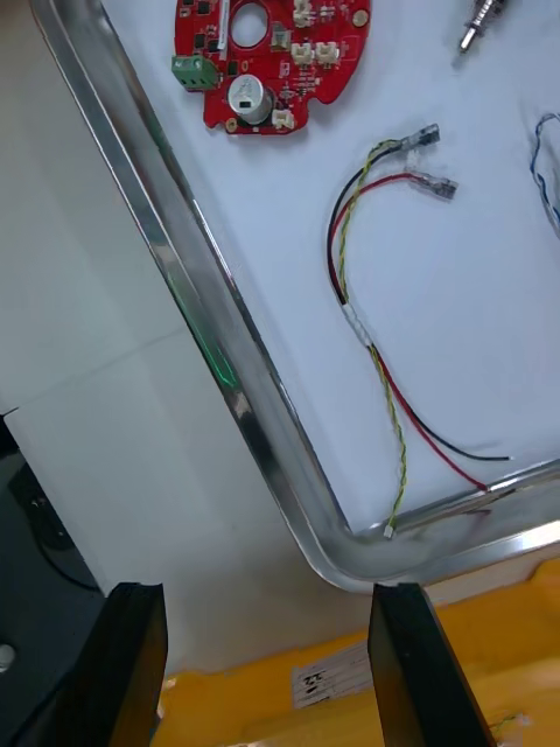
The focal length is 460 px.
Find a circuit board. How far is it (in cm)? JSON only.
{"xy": [298, 53], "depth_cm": 19.6}
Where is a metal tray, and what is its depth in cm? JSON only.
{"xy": [84, 44], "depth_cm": 20.0}
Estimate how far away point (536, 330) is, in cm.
22.4
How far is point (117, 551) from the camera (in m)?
0.286
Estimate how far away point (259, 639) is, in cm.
28.8
